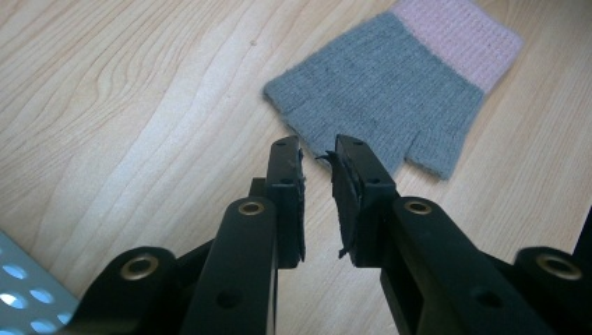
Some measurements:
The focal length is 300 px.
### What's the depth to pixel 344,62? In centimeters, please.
Around 19.1 centimeters.

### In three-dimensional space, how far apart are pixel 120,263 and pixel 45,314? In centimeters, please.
Roughly 8.5 centimeters in a straight line.

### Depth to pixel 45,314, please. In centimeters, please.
About 11.2 centimeters from the camera.

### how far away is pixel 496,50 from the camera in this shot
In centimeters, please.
Roughly 21.6 centimeters.

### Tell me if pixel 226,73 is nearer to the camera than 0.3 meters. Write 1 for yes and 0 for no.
1

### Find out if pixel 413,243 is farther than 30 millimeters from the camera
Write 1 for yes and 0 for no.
1

